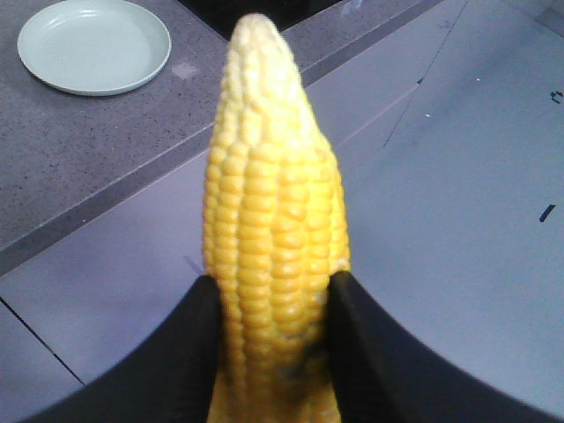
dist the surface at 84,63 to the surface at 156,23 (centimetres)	12.3
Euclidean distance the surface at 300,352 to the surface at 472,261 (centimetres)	163.6
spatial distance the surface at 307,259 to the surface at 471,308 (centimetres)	152.1
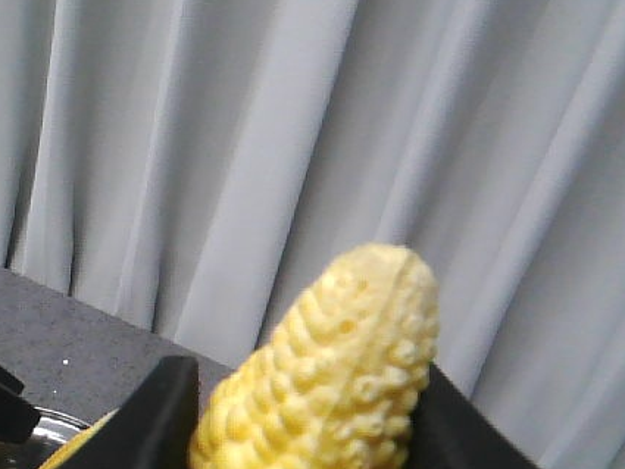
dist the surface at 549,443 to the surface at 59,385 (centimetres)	53.7
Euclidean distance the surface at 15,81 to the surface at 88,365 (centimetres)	32.9
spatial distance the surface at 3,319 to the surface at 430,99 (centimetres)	55.1
